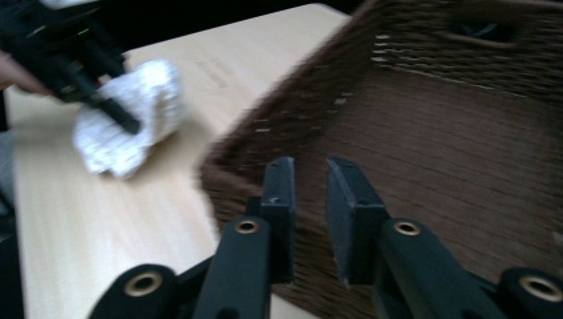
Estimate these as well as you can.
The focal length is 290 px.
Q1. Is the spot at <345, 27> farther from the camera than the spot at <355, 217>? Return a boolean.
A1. True

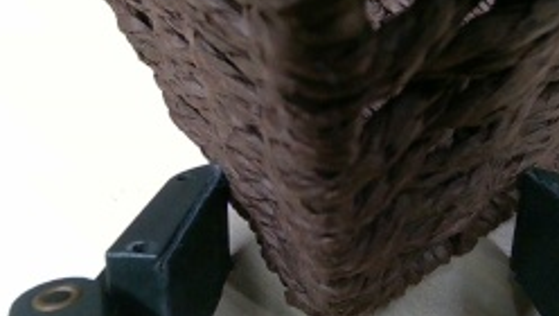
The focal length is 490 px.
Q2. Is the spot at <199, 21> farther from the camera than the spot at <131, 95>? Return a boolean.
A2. False

